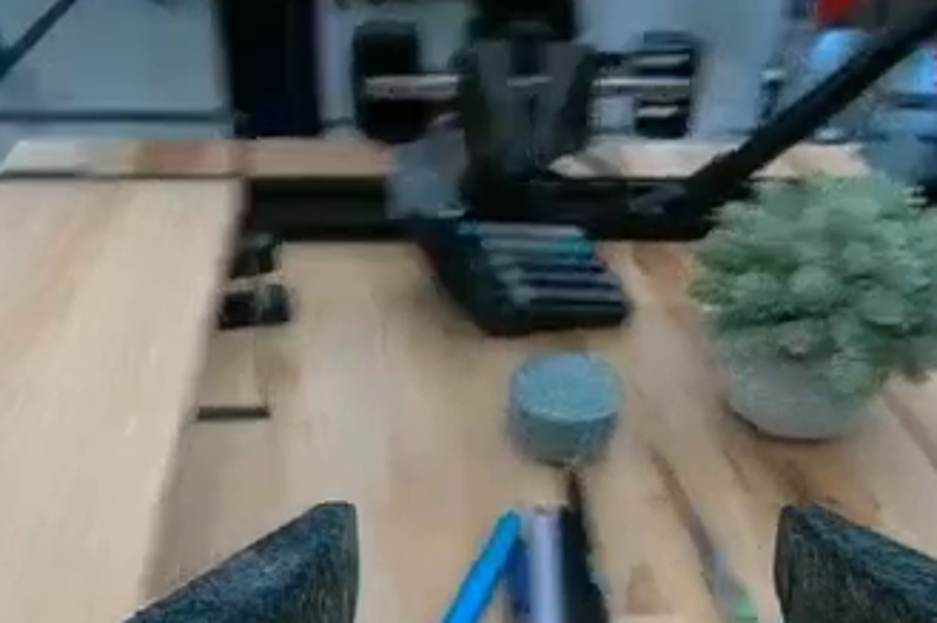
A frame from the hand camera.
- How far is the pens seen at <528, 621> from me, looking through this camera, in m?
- 0.427 metres.
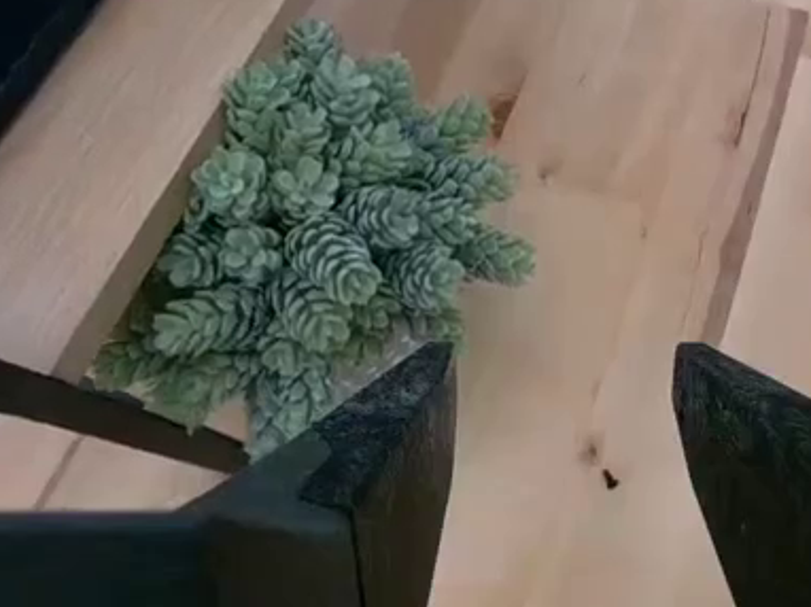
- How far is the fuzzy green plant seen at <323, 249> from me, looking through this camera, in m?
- 0.190 metres.
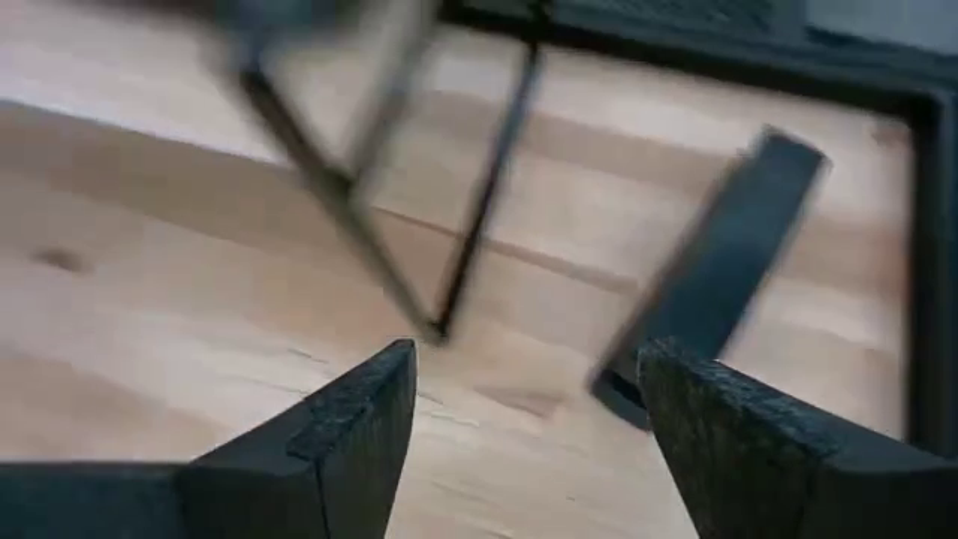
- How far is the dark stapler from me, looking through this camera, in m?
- 0.193 metres.
